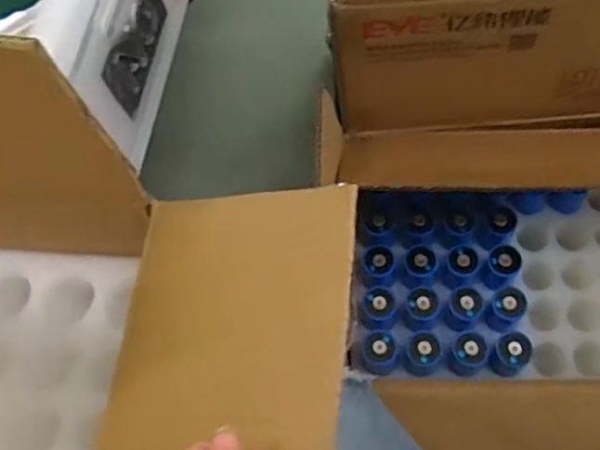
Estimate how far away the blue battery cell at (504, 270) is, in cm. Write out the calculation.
Opposite edges: (501, 245), (500, 288)
Real size ≈ 5.0 cm
Size in pixels = sqrt((501 - 500)^2 + (288 - 245)^2) = 43 px
Focal length ≈ 640 px
Distance from the camera = focal length * real size / size in pixels = 640 * 5.0 / 43 = 74.4 cm
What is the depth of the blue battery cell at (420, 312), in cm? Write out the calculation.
Opposite edges: (420, 287), (420, 330)
Real size ≈ 4.9 cm
Size in pixels = 330 - 287 = 43 px
Distance from the camera = focal length * real size / size in pixels = 640 * 4.9 / 43 = 72.9 cm
